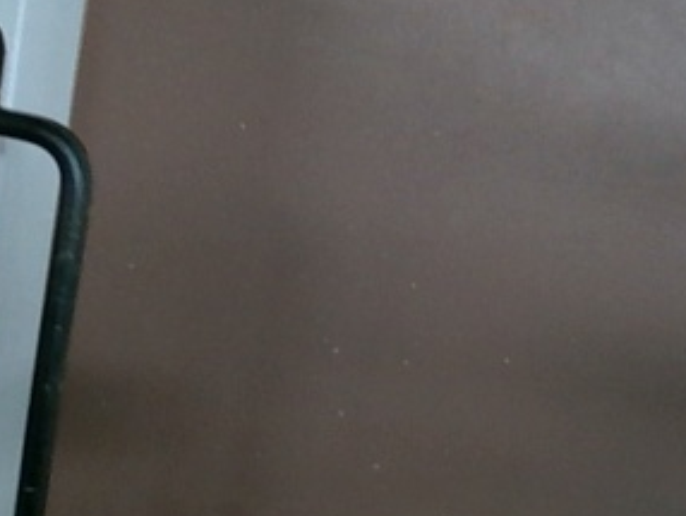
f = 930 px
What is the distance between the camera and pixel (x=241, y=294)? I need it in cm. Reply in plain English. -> Roughly 41.3 cm from the viewpoint.
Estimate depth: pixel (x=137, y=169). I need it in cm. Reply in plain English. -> Around 40.1 cm.
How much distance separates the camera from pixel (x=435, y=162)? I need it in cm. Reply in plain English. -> About 41.3 cm from the camera.
